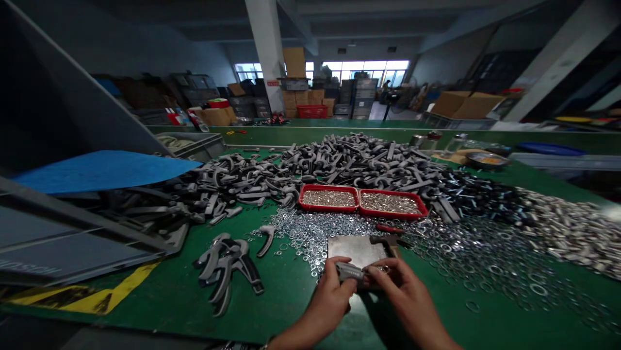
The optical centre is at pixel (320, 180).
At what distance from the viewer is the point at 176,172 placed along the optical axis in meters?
0.411

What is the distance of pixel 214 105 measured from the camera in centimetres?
147.1

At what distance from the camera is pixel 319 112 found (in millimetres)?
3525

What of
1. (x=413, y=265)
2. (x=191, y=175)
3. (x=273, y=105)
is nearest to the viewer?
(x=413, y=265)

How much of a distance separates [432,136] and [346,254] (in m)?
0.917

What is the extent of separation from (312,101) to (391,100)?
209.3cm

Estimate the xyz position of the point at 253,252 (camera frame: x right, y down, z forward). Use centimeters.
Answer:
(-18.5, 26.5, 42.0)

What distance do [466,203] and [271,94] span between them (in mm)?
5016

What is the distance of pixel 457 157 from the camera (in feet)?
3.011

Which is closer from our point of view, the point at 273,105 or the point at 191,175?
the point at 191,175

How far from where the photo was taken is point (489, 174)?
0.753 m

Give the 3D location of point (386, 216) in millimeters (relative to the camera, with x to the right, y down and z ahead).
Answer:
(218, 156, 494)

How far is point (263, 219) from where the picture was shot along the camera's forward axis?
1.654 ft

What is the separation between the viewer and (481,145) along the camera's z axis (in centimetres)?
102.1

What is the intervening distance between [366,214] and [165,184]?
637 mm

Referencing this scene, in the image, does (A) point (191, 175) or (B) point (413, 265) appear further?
(A) point (191, 175)

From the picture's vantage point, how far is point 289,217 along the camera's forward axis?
1.649 feet

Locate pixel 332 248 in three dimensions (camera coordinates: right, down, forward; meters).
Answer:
(0.034, 0.242, 0.405)

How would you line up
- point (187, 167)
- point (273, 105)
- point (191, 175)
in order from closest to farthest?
point (187, 167) < point (191, 175) < point (273, 105)

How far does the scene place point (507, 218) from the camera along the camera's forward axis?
0.496 metres

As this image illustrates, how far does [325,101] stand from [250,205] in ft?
14.364

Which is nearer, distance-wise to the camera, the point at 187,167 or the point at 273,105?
the point at 187,167

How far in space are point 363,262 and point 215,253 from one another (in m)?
0.360
